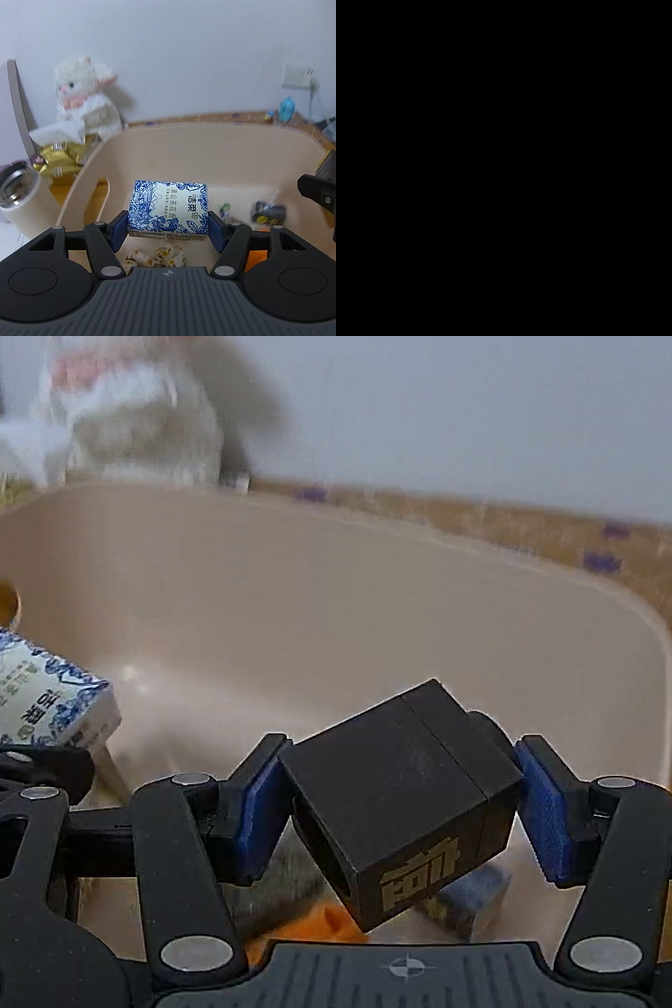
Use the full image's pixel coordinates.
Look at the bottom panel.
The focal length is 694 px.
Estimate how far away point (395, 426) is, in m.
0.539
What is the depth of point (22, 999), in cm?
4.5
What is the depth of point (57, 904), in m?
0.066
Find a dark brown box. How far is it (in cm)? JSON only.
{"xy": [406, 800], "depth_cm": 11.1}
